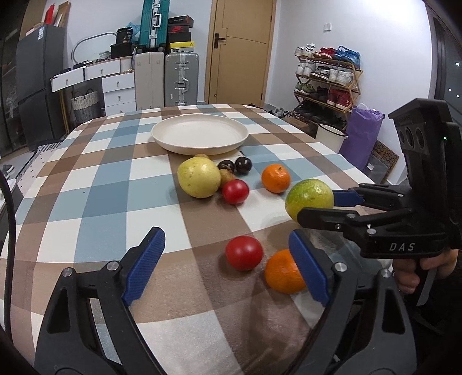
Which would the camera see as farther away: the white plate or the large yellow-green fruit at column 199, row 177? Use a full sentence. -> Between the white plate and the large yellow-green fruit at column 199, row 177, the object deeper in the scene is the white plate.
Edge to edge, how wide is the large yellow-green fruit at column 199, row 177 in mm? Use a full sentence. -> The true width of the large yellow-green fruit at column 199, row 177 is 60 millimeters.
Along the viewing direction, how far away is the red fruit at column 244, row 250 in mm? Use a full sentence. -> The distance between the camera and the red fruit at column 244, row 250 comes out to 169 millimeters.
